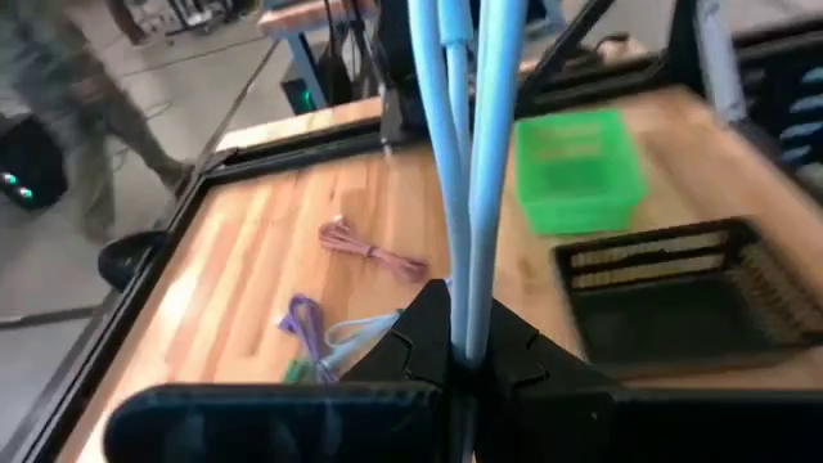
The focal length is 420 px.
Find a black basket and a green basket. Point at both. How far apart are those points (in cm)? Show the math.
Black basket: pixel (689, 300), depth ≈ 35.5 cm
Green basket: pixel (581, 181), depth ≈ 49.2 cm
Gap in the image plane ≈ 12.5 cm
Depth gap = 49.2 - 35.5 = 13.7 cm
Straight-line distance = √(gap in the image plane² + depth gap²) = √(12.5² + 13.7²) = 18.5 cm
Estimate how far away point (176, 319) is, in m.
0.501
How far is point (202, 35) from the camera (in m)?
4.394
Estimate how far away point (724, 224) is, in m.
0.337
